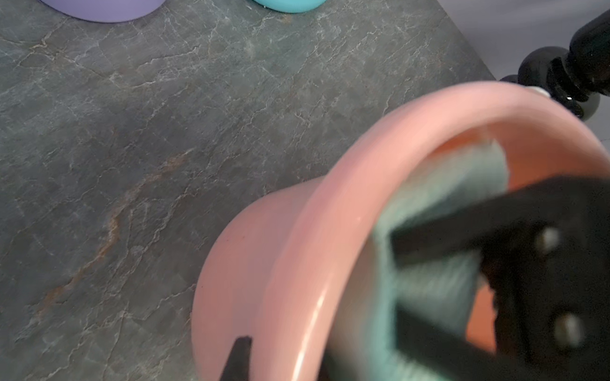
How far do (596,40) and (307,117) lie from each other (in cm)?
32.1

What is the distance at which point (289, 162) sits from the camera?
1.124 ft

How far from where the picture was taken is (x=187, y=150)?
0.30 meters

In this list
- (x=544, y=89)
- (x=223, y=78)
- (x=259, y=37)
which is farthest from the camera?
(x=544, y=89)

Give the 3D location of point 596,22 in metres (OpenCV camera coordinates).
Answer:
(0.319, -0.176, 0.385)

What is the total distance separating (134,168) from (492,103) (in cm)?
27.4

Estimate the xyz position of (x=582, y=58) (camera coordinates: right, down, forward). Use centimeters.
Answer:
(30.8, -14.0, 39.2)

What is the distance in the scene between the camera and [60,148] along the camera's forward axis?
0.819 feet

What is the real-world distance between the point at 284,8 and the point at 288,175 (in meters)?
0.21

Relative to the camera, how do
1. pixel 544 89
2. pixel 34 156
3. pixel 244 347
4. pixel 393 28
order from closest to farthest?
1. pixel 244 347
2. pixel 34 156
3. pixel 544 89
4. pixel 393 28

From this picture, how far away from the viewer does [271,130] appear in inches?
13.57

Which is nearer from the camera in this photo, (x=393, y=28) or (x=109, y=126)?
(x=109, y=126)

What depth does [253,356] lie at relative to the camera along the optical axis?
6.5 cm

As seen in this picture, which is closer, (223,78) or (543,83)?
(223,78)

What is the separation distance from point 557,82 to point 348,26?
0.856 feet

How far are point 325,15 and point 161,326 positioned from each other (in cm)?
40.7

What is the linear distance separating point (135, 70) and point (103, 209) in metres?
0.14

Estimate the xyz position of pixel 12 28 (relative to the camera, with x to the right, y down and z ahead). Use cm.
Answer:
(-27.4, -14.2, 25.8)

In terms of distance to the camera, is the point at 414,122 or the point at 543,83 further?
the point at 543,83

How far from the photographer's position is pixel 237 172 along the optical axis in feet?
1.03

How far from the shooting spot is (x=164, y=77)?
1.014 feet

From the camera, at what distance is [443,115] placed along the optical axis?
0.08 metres

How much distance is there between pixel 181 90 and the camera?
31.3 centimetres
